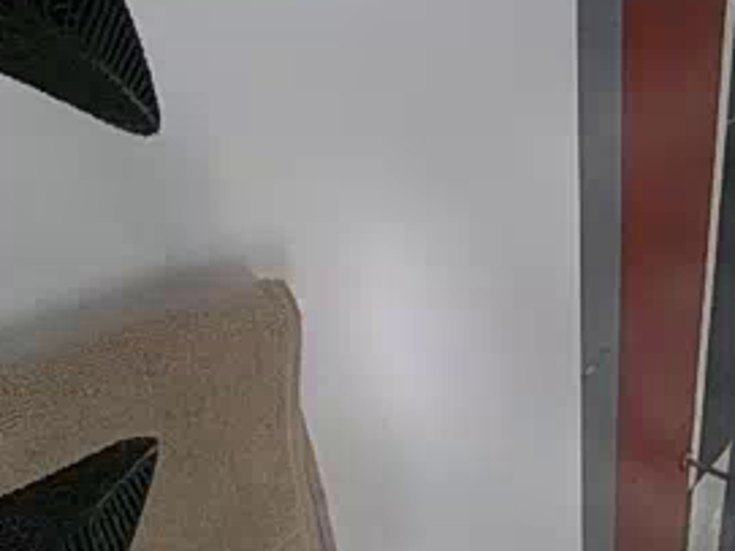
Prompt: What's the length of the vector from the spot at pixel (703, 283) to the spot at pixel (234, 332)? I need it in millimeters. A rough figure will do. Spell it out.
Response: three thousand fifty millimetres

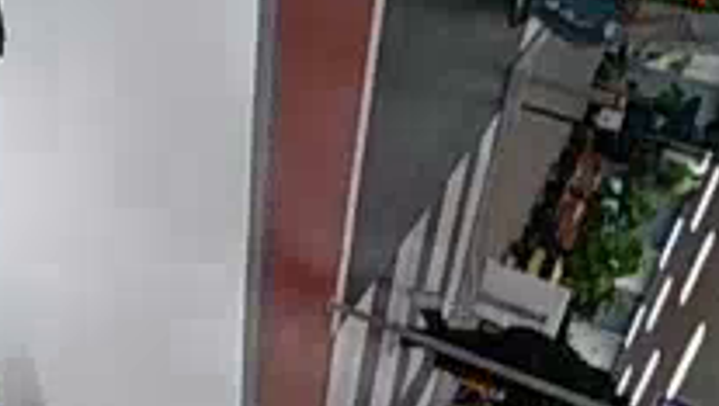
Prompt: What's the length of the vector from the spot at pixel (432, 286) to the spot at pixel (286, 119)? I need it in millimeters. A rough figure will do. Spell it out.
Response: three thousand six hundred eight millimetres

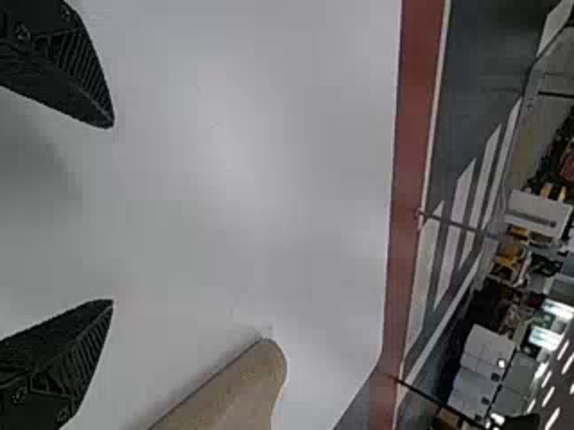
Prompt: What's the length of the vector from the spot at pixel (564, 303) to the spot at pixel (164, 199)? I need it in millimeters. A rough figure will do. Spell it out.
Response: ten thousand four hundred fifty-eight millimetres

